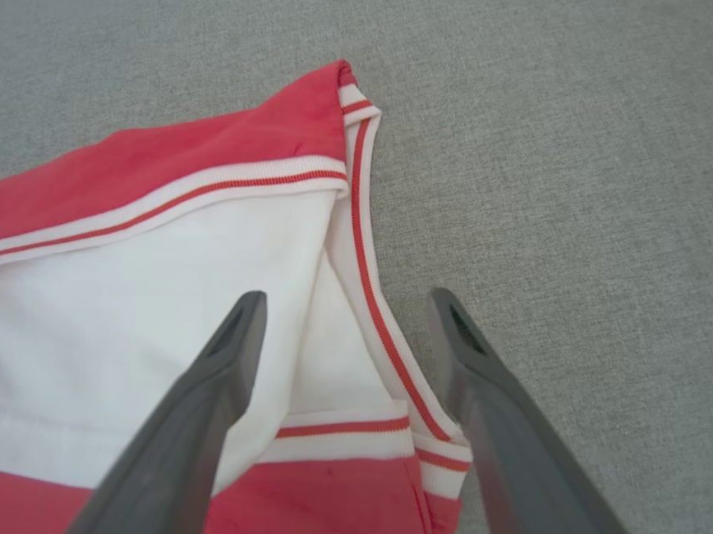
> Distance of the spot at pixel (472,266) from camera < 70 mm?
No
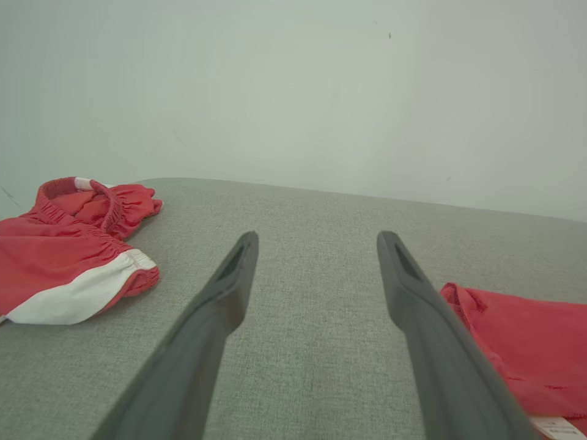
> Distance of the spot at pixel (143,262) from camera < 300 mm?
Yes
